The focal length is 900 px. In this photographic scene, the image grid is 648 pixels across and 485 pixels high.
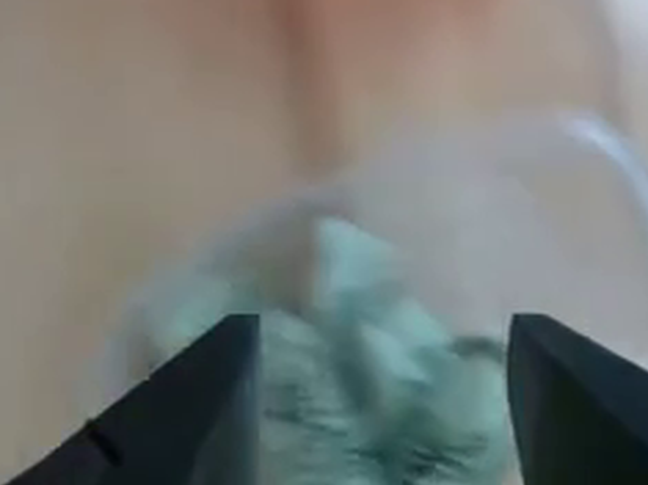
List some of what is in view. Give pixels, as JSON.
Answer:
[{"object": "clear bin", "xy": [602, 216]}]

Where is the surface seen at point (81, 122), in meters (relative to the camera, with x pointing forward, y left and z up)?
(0.215, 0.058, 0.029)

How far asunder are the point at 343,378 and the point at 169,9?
10.4 centimetres

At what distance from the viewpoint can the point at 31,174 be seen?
208 millimetres

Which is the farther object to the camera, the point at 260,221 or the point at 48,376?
the point at 260,221

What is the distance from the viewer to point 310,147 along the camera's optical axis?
0.773 ft

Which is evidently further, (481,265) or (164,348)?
(481,265)

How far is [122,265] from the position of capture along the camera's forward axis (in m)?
0.211

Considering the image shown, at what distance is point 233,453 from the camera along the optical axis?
8.3cm

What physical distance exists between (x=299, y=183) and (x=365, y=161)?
0.020m

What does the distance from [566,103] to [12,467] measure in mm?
182

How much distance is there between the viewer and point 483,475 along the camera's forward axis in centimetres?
19.6

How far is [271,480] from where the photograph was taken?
20.0 cm

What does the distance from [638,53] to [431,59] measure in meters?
0.075

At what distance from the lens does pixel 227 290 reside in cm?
20.7

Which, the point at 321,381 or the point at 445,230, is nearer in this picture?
the point at 321,381

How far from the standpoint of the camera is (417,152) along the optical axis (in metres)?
0.247

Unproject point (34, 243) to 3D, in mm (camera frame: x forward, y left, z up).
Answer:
(205, 66, 0)
